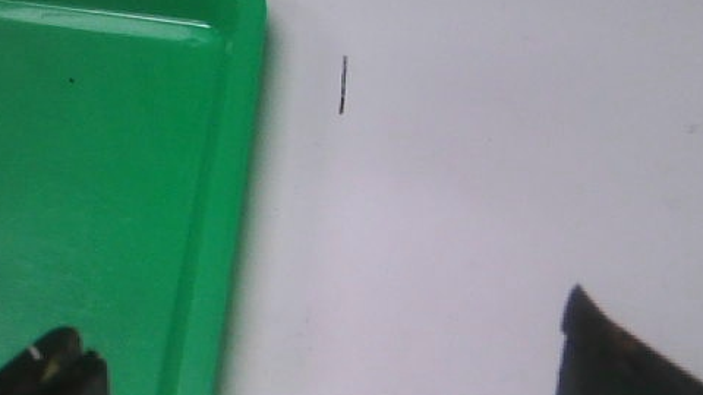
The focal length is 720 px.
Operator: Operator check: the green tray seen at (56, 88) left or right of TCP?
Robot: Left.
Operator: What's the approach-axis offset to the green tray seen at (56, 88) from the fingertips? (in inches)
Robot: Approximately 10.0 in.
